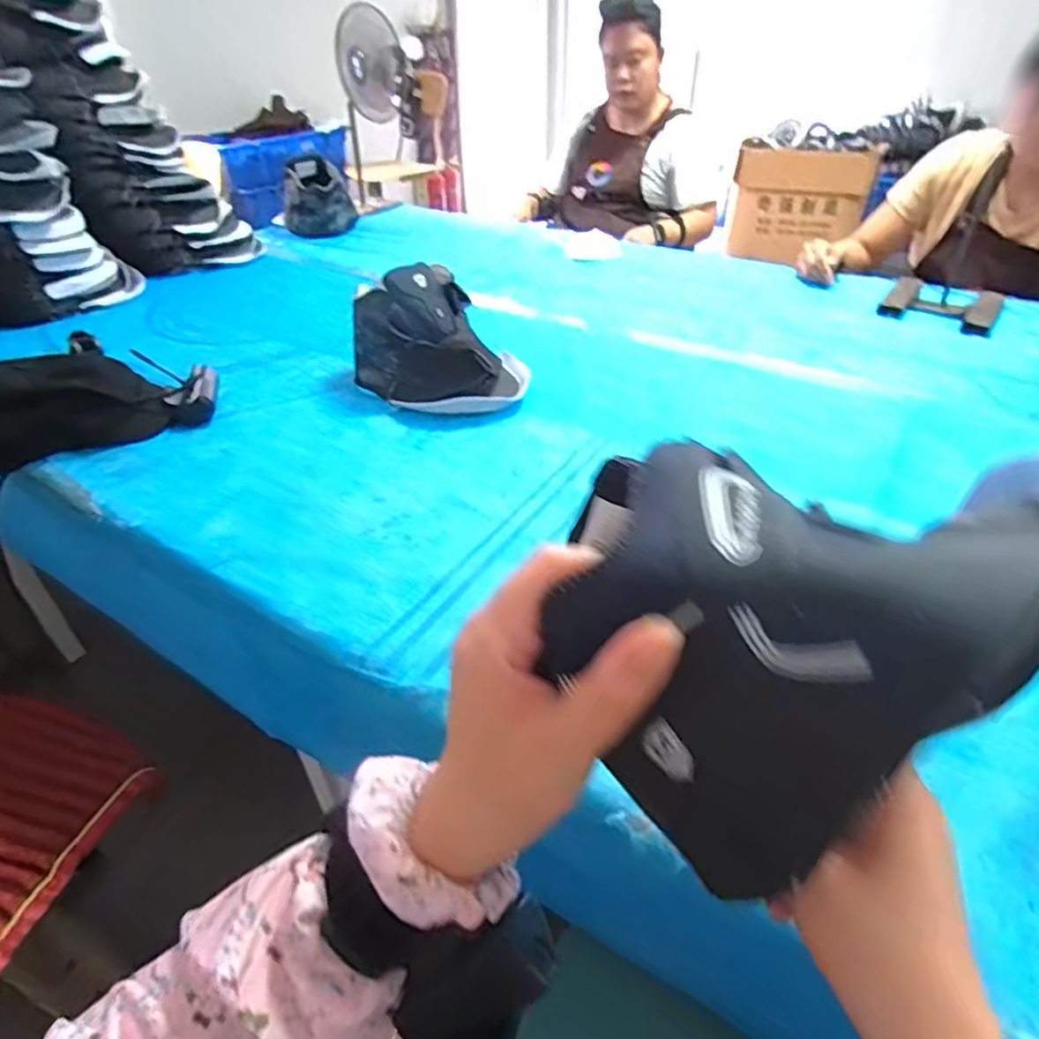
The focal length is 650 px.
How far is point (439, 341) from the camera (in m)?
0.82
